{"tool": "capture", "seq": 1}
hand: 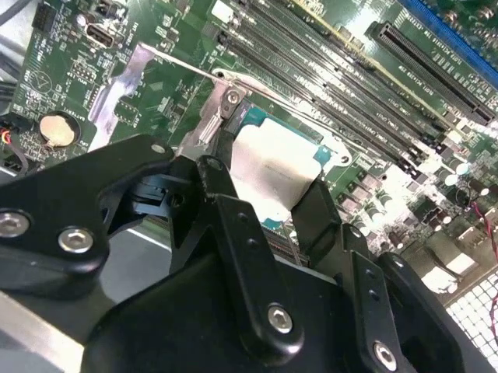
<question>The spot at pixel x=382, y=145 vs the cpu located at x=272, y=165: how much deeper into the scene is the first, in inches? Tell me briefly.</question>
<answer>Something like 2.0 inches.</answer>
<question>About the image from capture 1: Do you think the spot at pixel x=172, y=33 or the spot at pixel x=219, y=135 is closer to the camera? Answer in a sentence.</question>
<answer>The nearer one is the spot at pixel x=219, y=135.</answer>
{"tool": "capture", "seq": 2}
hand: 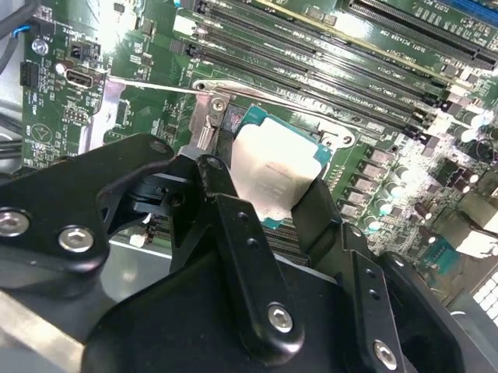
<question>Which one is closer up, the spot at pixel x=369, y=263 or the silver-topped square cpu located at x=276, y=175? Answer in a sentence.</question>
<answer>The spot at pixel x=369, y=263 is nearer the lens.</answer>
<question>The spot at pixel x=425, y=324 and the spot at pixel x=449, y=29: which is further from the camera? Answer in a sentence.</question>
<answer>The more distant is the spot at pixel x=449, y=29.</answer>
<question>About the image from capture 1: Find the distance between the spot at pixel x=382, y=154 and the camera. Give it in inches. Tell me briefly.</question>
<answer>Approximately 7.9 inches.</answer>
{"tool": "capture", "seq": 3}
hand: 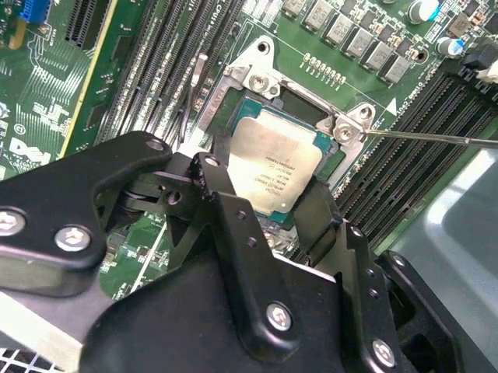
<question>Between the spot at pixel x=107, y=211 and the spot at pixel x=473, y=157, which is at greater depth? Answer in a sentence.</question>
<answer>I'd go with the spot at pixel x=473, y=157.</answer>
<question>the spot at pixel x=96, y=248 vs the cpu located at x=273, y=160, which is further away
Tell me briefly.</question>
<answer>Probably the cpu located at x=273, y=160.</answer>
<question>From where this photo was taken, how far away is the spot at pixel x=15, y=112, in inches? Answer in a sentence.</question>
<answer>I'd say 5.7 inches.</answer>
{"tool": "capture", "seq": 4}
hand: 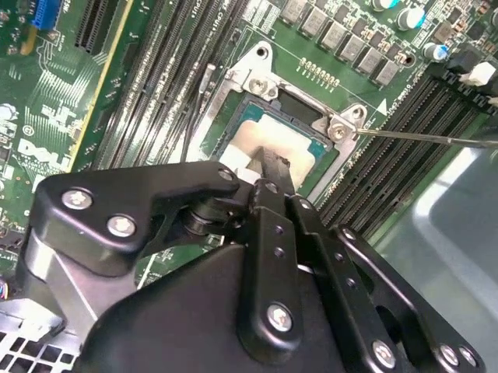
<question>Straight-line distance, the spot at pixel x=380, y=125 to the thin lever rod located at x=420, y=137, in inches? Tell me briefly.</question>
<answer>~1.8 inches</answer>
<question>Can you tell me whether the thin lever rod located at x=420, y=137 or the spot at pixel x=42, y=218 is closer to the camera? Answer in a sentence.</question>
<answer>The spot at pixel x=42, y=218 sits closer.</answer>
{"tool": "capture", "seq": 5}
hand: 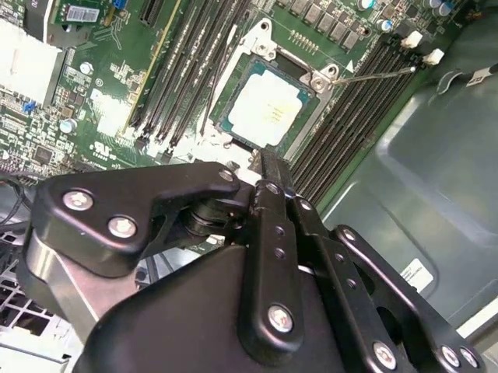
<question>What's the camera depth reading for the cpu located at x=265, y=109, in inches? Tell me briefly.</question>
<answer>Roughly 8.7 inches.</answer>
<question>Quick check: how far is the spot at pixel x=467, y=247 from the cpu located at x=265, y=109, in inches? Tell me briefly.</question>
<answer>approx 5.8 inches</answer>
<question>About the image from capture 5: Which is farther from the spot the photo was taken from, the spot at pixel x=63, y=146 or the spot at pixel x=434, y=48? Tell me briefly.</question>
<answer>Probably the spot at pixel x=63, y=146.</answer>
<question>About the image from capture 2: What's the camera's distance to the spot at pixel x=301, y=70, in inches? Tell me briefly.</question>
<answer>Estimated at 6.8 inches.</answer>
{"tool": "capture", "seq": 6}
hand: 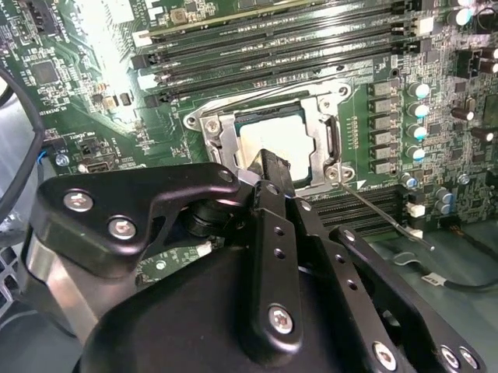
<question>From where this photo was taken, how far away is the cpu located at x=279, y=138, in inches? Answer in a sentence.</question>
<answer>It's roughly 7.5 inches from the lens.</answer>
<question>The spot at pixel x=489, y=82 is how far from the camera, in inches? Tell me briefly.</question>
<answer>About 7.5 inches from the camera.</answer>
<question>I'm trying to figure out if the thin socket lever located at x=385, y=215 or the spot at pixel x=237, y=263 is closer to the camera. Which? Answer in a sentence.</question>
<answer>The spot at pixel x=237, y=263 sits closer.</answer>
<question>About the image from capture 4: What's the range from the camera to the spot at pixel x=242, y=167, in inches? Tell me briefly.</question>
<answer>6.2 inches, roughly.</answer>
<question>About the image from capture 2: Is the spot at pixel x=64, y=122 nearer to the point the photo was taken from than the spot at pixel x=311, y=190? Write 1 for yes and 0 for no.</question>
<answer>0</answer>
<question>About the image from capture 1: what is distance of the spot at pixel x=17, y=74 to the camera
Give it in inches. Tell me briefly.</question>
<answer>Maybe 7.3 inches.</answer>
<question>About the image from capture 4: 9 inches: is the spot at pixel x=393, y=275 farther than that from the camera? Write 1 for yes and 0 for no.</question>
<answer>0</answer>
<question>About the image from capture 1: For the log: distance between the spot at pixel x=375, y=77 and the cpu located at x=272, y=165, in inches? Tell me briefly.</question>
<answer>Close to 3.4 inches.</answer>
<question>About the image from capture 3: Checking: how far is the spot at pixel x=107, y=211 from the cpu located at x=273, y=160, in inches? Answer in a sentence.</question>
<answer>I'd say 3.0 inches.</answer>
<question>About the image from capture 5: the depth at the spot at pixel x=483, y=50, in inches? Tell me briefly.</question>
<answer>Roughly 7.5 inches.</answer>
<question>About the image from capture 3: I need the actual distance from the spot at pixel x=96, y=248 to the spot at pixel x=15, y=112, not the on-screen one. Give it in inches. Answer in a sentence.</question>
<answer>I get 4.9 inches.</answer>
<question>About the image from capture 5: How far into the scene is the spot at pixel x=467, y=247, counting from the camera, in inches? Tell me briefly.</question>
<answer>Somewhere near 5.7 inches.</answer>
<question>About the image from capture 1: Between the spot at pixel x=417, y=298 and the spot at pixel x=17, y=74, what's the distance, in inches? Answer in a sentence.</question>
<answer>I'd say 9.4 inches.</answer>
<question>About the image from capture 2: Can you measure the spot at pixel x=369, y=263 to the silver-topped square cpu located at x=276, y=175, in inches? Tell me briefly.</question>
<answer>Around 2.5 inches.</answer>
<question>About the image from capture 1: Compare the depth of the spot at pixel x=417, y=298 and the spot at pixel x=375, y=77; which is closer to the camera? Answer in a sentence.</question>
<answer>The spot at pixel x=417, y=298 is nearer.</answer>
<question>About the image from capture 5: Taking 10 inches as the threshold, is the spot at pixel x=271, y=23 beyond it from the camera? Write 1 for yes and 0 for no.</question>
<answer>0</answer>
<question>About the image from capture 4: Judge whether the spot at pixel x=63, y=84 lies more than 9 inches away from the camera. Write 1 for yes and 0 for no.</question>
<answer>0</answer>
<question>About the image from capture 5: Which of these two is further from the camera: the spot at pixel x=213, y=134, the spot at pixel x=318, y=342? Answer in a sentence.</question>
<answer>The spot at pixel x=213, y=134 lies farther out.</answer>
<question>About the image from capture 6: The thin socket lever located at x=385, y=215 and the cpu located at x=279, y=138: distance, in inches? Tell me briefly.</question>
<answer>Roughly 3.9 inches.</answer>
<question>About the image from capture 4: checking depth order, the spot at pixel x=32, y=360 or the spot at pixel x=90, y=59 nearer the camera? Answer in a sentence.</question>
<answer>The spot at pixel x=90, y=59 is nearer.</answer>
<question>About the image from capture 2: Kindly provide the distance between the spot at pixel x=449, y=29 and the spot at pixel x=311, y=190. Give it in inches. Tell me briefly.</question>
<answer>approx 4.7 inches</answer>
